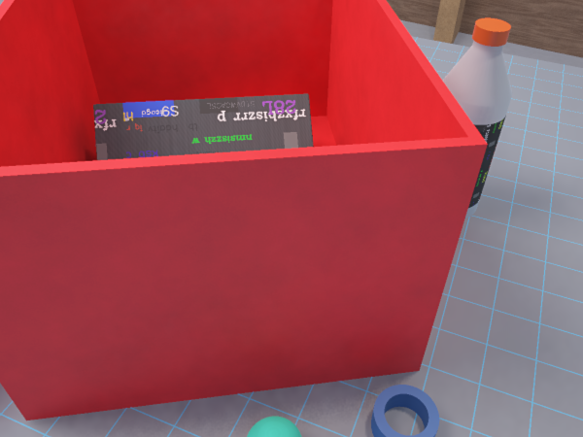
**Question:** What is the depth value of the box seen at (202, 126), in centimetres?
**Answer:** ~54.6 centimeters

**Question:** What is the depth value of the surface at (154, 193), in centimetres?
**Answer:** ~27.1 centimeters

**Question:** What is the depth value of the surface at (204, 343), in centimetres?
**Answer:** ~36.0 centimeters

**Question:** What is the depth value of the surface at (363, 209), in centimetres?
**Answer:** ~29.6 centimeters

**Question:** What is the depth value of the surface at (331, 361), in centimetres?
**Answer:** ~39.7 centimeters

**Question:** What is the depth value of the surface at (205, 34), in centimetres?
**Answer:** ~61.7 centimeters

**Question:** please estimate depth for the surface at (133, 96)
Use centimetres.
**Answer:** ~65.8 centimeters

